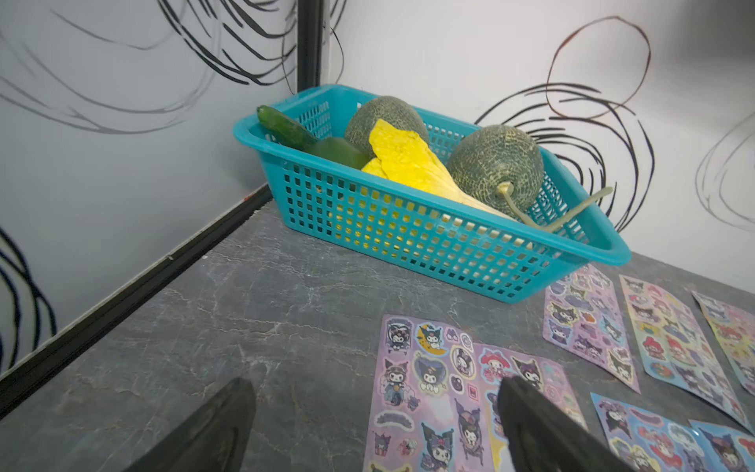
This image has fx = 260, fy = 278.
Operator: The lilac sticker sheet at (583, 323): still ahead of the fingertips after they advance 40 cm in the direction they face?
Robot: No
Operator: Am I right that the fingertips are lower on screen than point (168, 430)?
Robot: No
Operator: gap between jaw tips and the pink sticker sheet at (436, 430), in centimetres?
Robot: 12.2 cm
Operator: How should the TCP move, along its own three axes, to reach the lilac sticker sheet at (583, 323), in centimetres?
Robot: Right 23.2 cm / down 12.2 cm / forward 15.8 cm
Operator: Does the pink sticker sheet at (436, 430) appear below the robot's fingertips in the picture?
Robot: Yes
